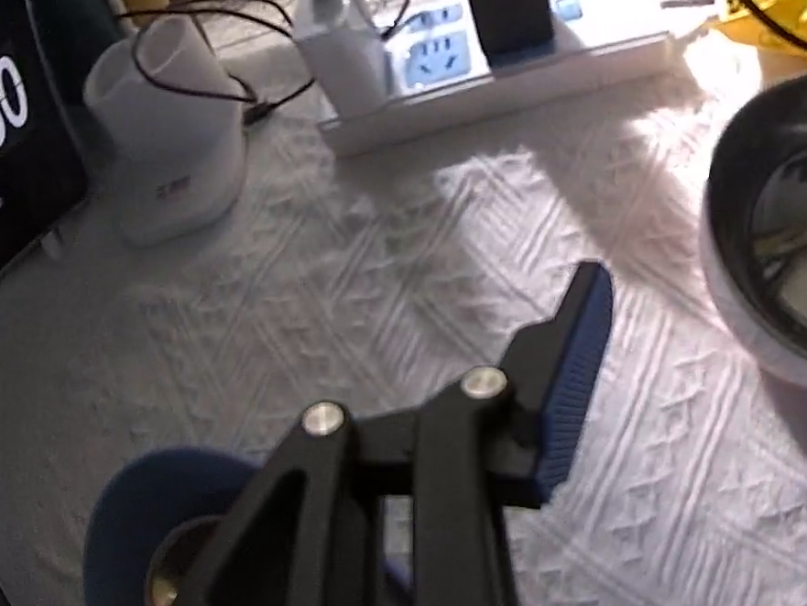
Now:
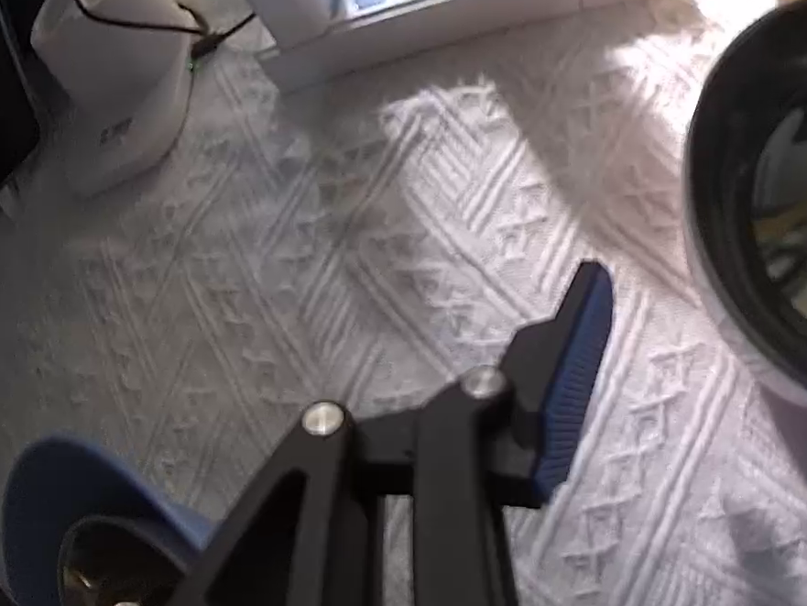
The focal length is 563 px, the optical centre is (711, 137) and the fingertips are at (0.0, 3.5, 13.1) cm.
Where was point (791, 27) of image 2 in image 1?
[775, 103]
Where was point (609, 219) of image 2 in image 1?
[636, 258]
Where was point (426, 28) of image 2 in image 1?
[471, 105]
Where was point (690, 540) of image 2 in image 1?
[713, 509]
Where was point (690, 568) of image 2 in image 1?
[715, 533]
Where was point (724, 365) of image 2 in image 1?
[733, 369]
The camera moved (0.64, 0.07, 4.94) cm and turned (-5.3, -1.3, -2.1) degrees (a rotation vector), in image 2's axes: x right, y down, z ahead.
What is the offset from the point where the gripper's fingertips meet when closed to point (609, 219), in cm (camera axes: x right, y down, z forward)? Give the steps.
Match in image 1: (636, 258)
Lens distortion: small
Without the rotation = (636, 258) rotated by (5.3, 1.3, 2.1) degrees = (647, 202)
Parallax in x = 647 - 609 = 38 px
Pixels from centre = 647 - 711 = -64 px
Depth = (focal length * move right - pixels from centre * move ahead) / parallax = (563 * 0.64 - (-64) * 4.94) / 38 = (360.32 - (-316.16)) / 38 = 676.48 / 38 = 17.8 cm
Right of the camera = (x - centre x) * depth / focal length = (609 - 711) * 17.8 / 563 = -3.2 cm
Down from the camera = (y - centre y) * depth / focal length = (219 - 137) * 17.8 / 563 = 2.6 cm
From the fingertips = (right, down, depth) - fingertips = (-3.2, 2.6, 17.8) - (0.0, 3.5, 13.1) = (-3.2, -0.9, 4.7) cm
Is that point where the fingertips would close? no
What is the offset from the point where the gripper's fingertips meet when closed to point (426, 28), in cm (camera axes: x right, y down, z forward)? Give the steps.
Match in image 1: (471, 105)
Lens distortion: too large to triangulate
Depth: about 20.2 cm
Right of the camera: about -11.4 cm
Down from the camera: about -4.3 cm
From the fingertips = (right, down, depth) - fingertips = (-11.4, -4.3, 20.2) - (0.0, 3.5, 13.1) = (-11.4, -7.8, 7.1) cm
Is that point where the fingertips would close? no
